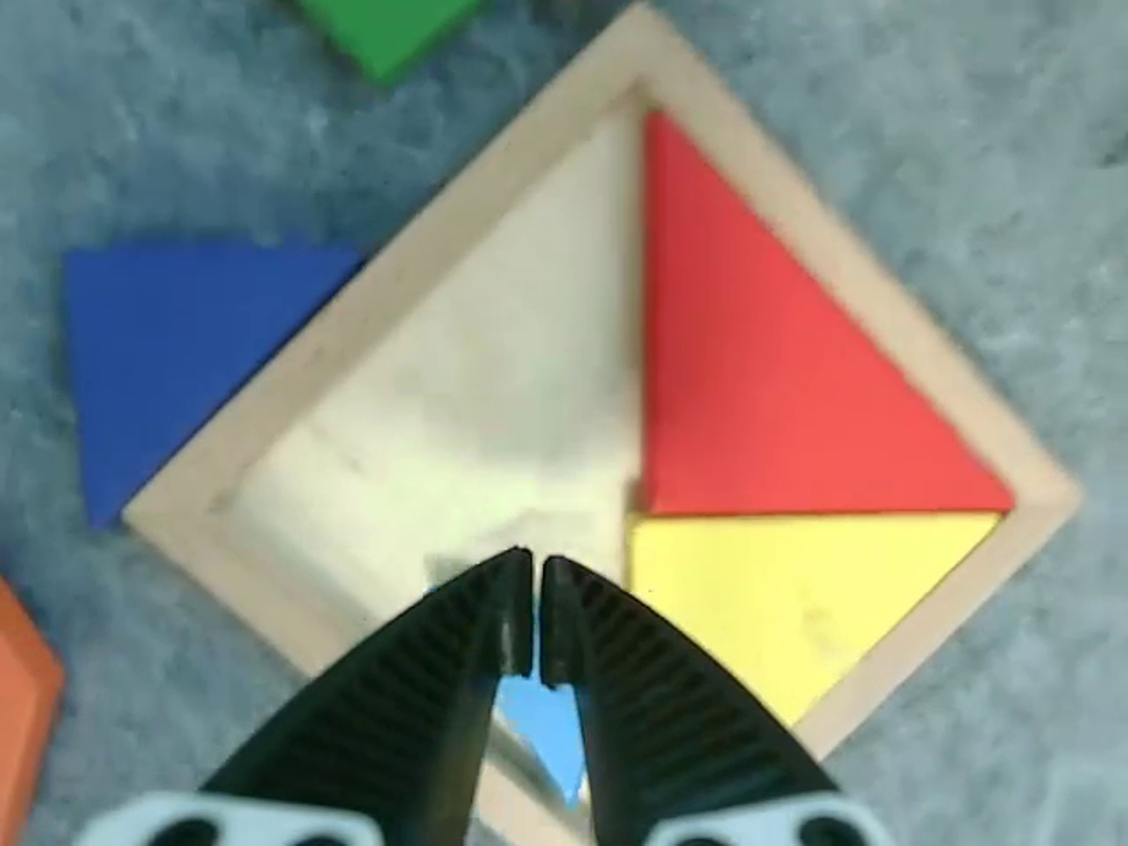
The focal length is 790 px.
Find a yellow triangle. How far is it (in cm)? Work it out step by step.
Position in the image: (820, 591)
Edges: (812, 515), (815, 705)
Size in pixels = √((815 - 812)² + (705 - 515)²) = 190 px
Real size ≈ 3.5 cm
Distance from the camera = focal length · real size / size in pixels = 790 · 3.5 / 190 = 14.6 cm
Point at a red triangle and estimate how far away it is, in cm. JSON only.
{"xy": [776, 371], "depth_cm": 13.7}
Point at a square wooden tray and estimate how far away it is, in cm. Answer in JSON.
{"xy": [416, 265], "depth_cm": 13.0}
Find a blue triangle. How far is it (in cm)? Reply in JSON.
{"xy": [177, 363], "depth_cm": 12.7}
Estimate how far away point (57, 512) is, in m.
0.136
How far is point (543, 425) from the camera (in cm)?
14.1
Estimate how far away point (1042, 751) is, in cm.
16.2
